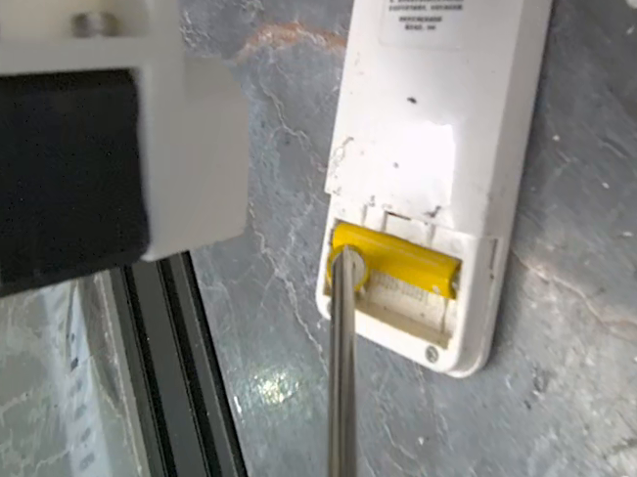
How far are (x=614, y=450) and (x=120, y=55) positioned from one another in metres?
0.131

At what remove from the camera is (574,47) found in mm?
155

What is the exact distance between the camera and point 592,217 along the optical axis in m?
0.154

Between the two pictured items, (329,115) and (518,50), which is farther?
(329,115)

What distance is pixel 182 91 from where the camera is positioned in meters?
0.105

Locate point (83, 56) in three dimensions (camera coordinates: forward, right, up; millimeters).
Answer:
(95, -34, 25)

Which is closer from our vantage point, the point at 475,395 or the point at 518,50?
the point at 518,50

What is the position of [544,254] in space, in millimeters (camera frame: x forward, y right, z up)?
(163, 56, -3)

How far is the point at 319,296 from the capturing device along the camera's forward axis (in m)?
0.218

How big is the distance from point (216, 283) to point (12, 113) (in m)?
0.172

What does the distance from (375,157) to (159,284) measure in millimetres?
138

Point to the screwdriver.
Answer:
[341,393]

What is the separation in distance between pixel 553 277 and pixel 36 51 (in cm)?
12.4

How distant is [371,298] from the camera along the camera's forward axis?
18.9 cm

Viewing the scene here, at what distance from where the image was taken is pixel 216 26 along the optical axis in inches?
10.31

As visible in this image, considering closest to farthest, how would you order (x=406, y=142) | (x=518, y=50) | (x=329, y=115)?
(x=518, y=50) < (x=406, y=142) < (x=329, y=115)

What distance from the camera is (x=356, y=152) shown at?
18.8 cm

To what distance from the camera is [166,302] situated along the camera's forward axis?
0.282 metres
